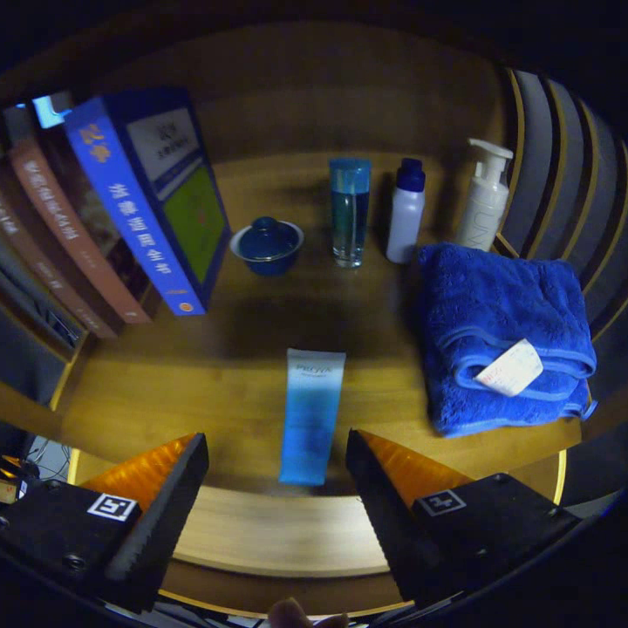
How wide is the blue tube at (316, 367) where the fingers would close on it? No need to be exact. It measures about 4 cm.
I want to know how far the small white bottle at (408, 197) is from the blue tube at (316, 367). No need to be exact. My estimate is 21 cm.
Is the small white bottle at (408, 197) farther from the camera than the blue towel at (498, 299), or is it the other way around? The small white bottle, I'd say.
